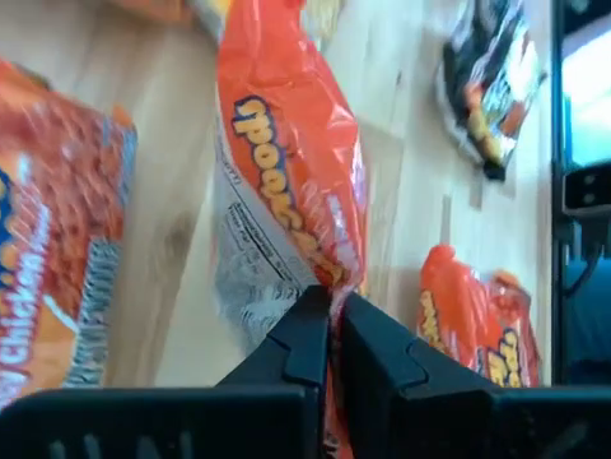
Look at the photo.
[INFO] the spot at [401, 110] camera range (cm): 31.4
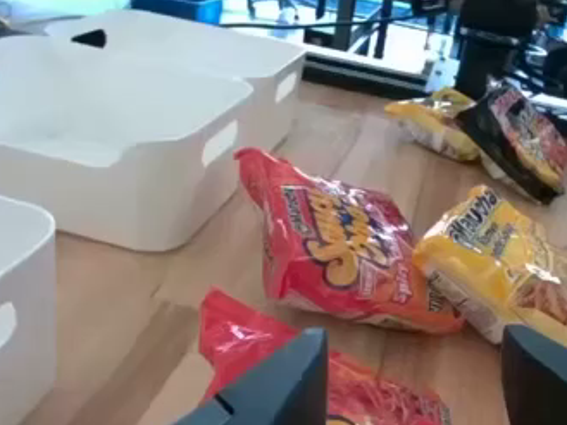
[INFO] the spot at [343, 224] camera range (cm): 31.7
